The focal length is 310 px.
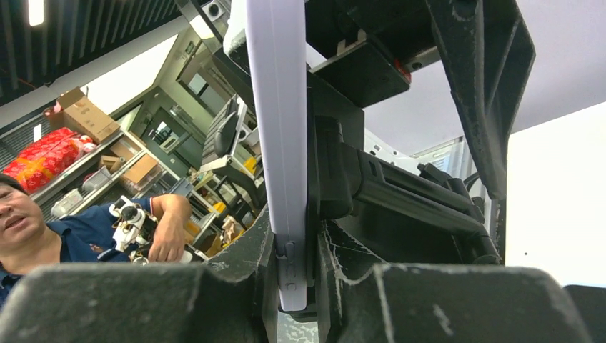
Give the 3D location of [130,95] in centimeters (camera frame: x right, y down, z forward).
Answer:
(-263.5, -119.0, 472.9)

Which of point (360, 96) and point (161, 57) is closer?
point (360, 96)

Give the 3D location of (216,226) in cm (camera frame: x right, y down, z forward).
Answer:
(-99.6, 63.1, 363.8)

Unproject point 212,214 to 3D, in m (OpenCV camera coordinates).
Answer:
(-1.076, 0.502, 3.741)

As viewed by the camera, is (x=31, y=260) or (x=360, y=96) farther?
(x=31, y=260)

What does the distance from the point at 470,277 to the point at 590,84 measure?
0.70m

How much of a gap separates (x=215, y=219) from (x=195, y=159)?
191.1cm

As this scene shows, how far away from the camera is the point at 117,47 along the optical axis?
393.6 centimetres

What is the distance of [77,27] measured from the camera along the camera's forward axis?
317.5 cm

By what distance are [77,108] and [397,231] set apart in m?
3.90

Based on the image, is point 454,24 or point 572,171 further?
point 572,171

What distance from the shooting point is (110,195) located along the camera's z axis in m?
3.17

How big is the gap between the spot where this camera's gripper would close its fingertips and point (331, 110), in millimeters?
71

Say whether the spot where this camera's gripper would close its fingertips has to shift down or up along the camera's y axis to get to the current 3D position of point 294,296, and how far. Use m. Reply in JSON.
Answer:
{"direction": "down", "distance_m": 0.033}

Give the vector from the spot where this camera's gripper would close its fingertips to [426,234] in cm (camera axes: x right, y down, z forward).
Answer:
(6.7, 1.5, 1.1)

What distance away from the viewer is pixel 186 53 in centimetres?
492.3

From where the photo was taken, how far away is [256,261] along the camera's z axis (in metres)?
0.08

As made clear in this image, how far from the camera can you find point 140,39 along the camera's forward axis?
4.12 metres

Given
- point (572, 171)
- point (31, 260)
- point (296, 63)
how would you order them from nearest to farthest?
1. point (296, 63)
2. point (572, 171)
3. point (31, 260)

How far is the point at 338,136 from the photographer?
132 millimetres

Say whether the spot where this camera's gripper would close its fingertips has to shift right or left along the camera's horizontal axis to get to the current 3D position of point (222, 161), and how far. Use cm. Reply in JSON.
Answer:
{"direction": "left", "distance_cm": 16.2}

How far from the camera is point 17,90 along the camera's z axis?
3231 millimetres

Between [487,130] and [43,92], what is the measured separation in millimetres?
4463

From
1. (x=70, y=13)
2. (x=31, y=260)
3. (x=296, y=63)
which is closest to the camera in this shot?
(x=296, y=63)

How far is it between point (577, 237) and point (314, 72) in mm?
391

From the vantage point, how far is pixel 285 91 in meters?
0.07

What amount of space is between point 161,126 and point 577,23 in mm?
5257
